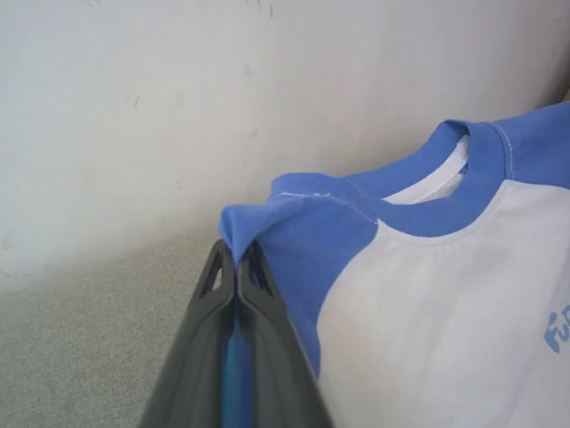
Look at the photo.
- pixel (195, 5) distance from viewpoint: 0.313 m
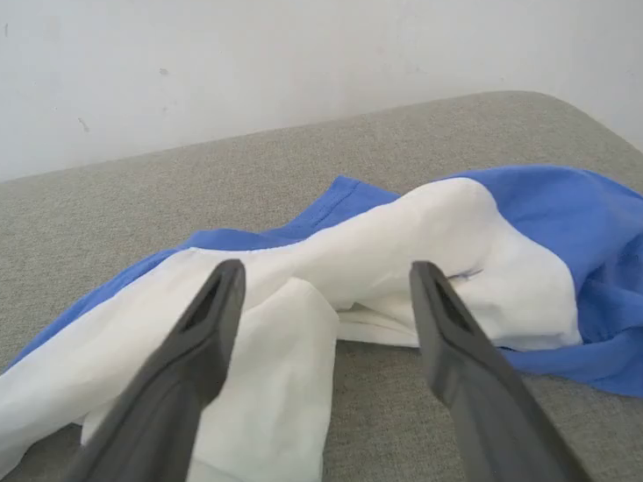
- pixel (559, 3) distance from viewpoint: 0.506 m
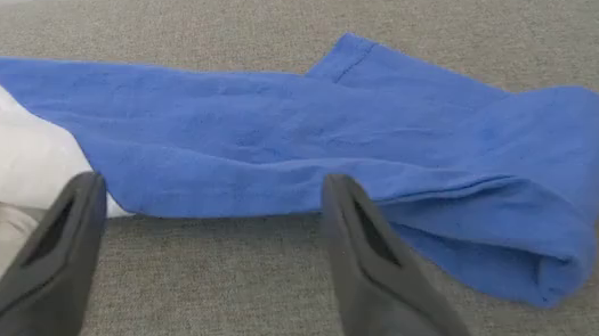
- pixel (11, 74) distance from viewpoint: 0.267 m
